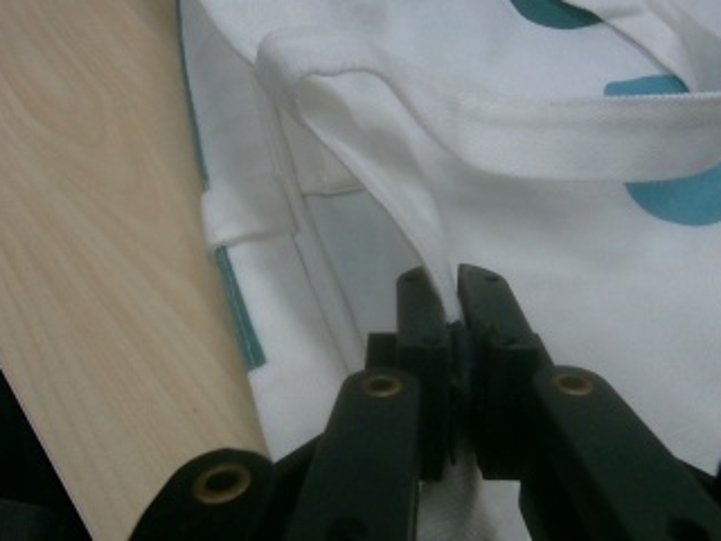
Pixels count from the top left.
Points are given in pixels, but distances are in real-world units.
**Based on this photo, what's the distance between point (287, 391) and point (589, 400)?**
~0.095 meters

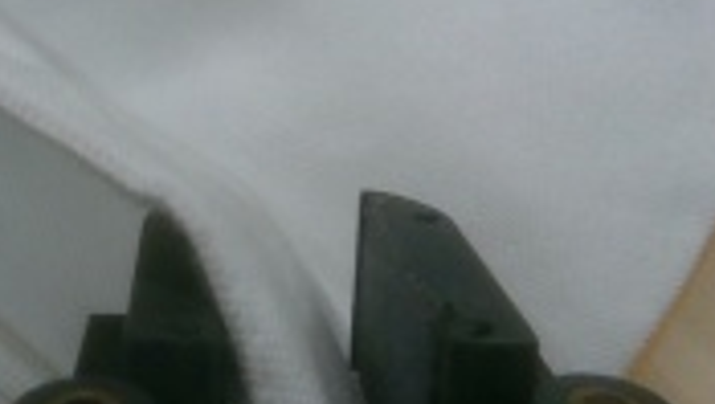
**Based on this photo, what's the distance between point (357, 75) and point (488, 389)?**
~0.100 meters

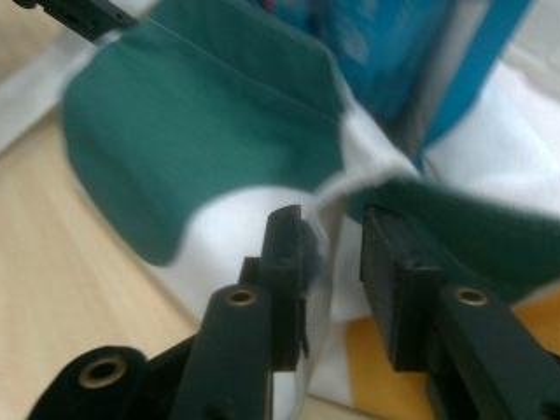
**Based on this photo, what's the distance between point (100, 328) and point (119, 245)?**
~0.042 meters

